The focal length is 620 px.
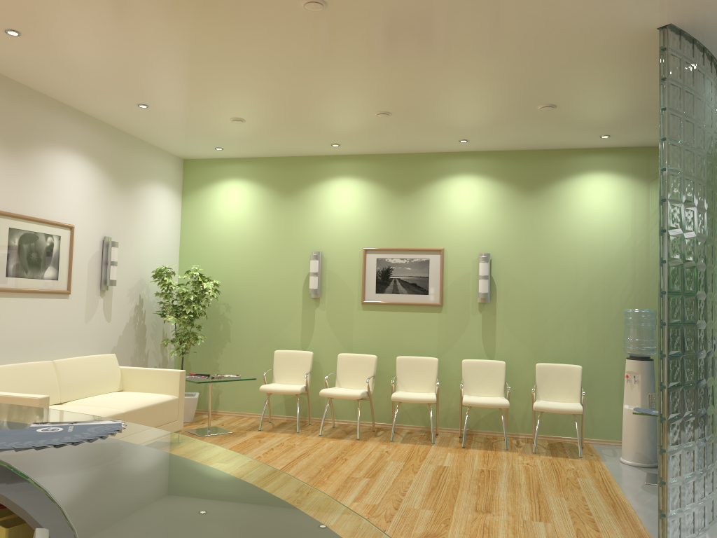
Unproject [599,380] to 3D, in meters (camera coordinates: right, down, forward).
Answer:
(2.71, 1.25, 6.97)

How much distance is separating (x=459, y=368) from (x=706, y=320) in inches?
132

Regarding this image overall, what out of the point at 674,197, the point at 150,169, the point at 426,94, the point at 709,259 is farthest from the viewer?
the point at 150,169

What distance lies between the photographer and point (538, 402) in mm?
6499

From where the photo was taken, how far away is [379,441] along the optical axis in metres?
6.71

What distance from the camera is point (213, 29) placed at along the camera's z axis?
434 cm

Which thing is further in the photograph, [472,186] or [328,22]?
[472,186]

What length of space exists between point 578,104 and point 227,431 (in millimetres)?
4957

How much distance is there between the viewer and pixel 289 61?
486 centimetres

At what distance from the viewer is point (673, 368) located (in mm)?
3986

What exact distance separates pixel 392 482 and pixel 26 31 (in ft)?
14.6

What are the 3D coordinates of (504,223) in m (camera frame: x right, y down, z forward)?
(1.72, -0.53, 7.32)

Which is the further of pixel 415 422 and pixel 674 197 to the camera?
pixel 415 422

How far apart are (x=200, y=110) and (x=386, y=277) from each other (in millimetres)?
2918

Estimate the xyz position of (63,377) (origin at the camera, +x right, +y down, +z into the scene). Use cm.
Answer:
(-266, 98, 560)

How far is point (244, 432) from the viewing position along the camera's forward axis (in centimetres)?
696

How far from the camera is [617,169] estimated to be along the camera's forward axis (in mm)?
7067

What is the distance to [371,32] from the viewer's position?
431 cm

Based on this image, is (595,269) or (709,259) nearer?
(709,259)

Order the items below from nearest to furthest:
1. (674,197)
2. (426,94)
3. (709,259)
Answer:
(674,197) < (709,259) < (426,94)

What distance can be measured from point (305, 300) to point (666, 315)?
468cm

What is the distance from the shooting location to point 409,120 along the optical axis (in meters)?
6.30

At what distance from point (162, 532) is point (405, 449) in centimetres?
577
